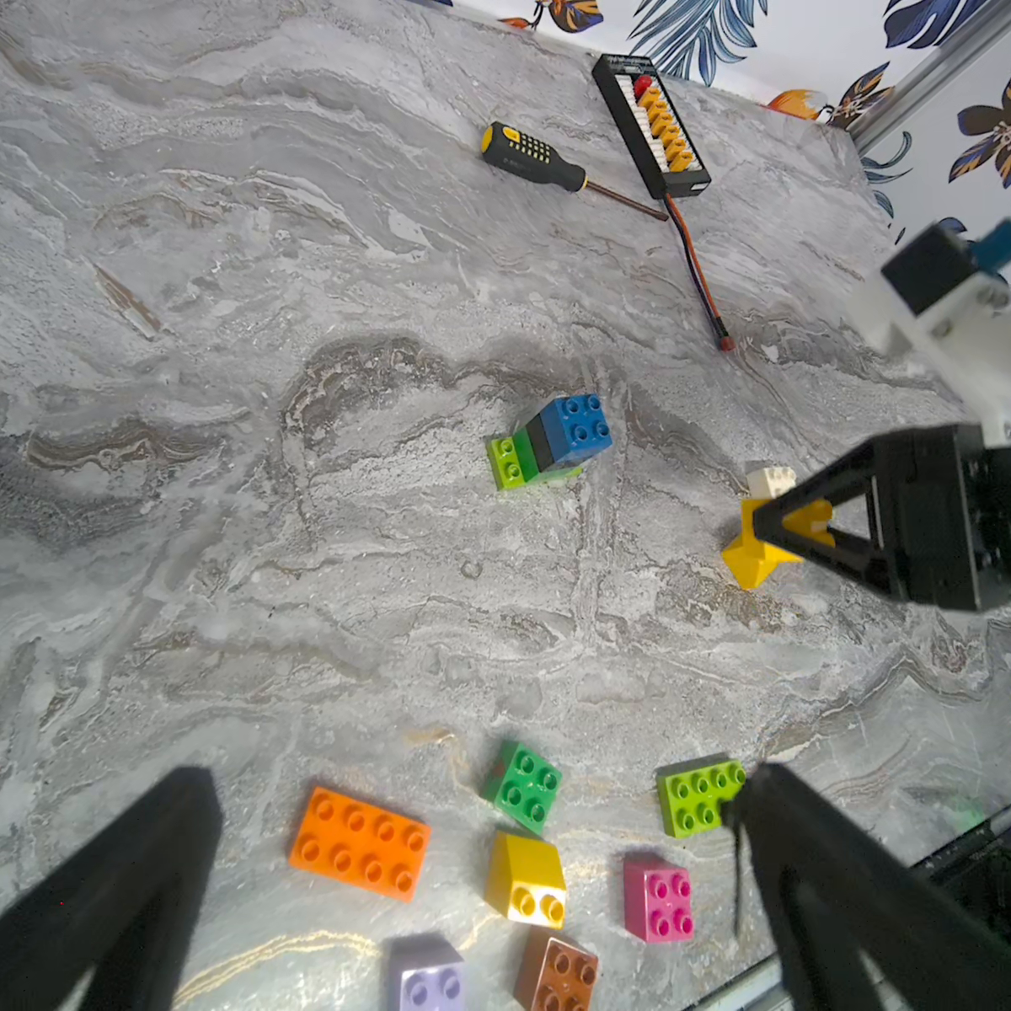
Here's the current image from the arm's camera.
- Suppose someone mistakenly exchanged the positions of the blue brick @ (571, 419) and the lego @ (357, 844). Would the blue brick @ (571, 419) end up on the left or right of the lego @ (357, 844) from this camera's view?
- left
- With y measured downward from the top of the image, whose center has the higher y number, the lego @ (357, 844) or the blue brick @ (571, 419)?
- the lego
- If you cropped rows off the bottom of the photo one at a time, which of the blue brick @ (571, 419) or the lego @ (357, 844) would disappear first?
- the lego
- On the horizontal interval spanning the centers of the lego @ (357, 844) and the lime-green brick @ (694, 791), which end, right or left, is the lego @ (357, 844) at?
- left
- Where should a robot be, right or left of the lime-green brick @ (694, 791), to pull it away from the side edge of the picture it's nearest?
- left
